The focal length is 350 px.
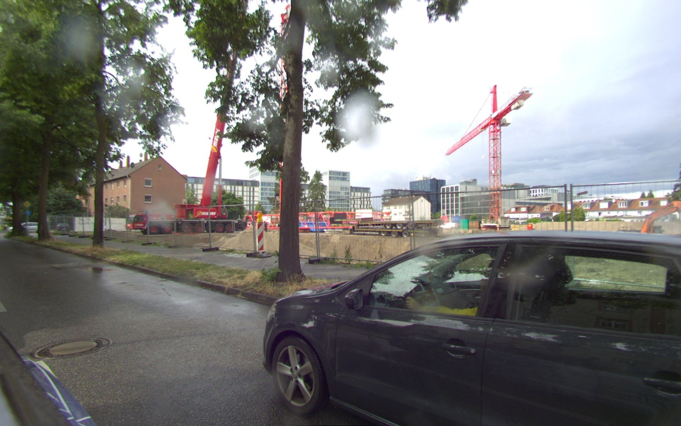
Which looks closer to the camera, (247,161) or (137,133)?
(247,161)

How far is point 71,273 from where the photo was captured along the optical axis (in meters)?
10.4

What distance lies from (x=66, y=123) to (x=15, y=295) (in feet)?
67.9

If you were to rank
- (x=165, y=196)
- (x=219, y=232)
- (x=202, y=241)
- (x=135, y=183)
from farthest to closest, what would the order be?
1. (x=165, y=196)
2. (x=135, y=183)
3. (x=219, y=232)
4. (x=202, y=241)

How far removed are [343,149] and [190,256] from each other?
27.3 feet

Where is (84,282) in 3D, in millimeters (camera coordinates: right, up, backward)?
(-6340, -1718, -8934)

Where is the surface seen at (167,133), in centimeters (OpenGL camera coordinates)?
(-852, 388, -1802)

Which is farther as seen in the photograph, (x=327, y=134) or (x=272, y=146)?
(x=327, y=134)

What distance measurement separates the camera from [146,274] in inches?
403

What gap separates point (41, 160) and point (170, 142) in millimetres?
16768

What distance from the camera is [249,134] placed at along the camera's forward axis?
8.99 meters

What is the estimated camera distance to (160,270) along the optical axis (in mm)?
10230

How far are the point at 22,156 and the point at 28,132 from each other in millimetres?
13313

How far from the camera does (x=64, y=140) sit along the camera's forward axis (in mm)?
27394

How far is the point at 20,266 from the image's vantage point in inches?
463

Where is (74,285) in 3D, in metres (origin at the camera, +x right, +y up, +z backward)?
(-6.11, -1.68, -8.28)

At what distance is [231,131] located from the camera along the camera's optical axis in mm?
8782

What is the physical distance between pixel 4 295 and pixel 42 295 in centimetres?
68

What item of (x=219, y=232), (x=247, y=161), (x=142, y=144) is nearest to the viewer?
(x=247, y=161)

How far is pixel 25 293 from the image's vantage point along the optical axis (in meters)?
7.30

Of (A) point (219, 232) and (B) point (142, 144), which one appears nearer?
(B) point (142, 144)

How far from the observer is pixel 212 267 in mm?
10251

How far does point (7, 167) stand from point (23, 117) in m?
17.9
